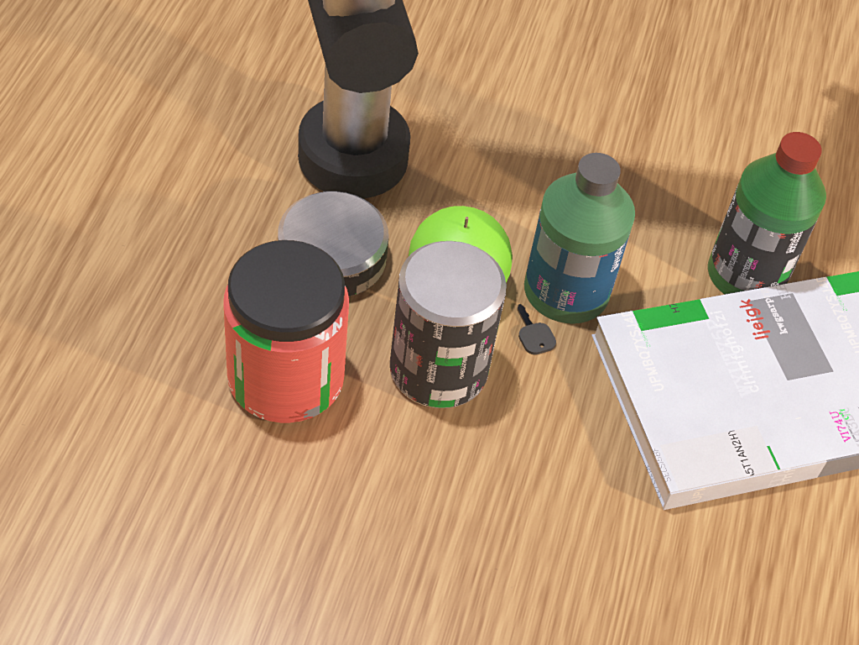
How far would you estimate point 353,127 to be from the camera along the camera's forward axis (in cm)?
110.3

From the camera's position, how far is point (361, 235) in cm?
108.0

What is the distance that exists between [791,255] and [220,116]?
18.95 inches

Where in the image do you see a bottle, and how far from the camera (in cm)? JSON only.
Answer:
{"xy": [769, 217], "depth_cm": 103.9}

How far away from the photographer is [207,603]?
0.929m

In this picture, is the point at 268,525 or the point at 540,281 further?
the point at 540,281

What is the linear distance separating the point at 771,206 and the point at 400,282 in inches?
11.23

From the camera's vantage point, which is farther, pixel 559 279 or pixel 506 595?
pixel 559 279

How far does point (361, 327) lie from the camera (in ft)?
3.517

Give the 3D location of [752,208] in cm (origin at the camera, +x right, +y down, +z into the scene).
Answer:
(23.9, -8.4, 104.4)

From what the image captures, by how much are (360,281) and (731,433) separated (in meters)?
0.297

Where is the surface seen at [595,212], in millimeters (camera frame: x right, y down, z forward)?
(118, -79, 1007)

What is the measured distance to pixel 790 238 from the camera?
1054 mm

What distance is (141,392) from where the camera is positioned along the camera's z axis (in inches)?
40.18

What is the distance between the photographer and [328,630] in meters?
0.925

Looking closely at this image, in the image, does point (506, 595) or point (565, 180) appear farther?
point (565, 180)

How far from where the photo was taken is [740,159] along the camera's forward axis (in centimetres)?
121.2

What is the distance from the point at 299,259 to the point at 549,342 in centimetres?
22.1
